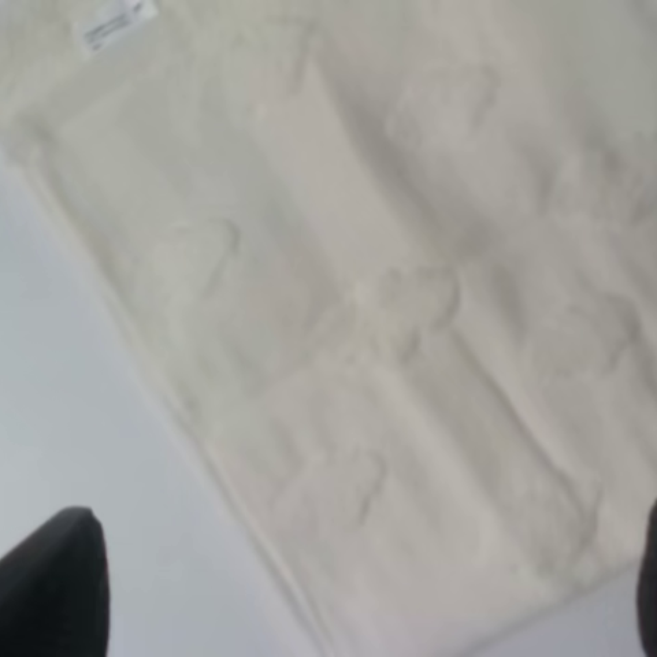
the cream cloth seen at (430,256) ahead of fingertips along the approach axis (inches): 6.0
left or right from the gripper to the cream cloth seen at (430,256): right
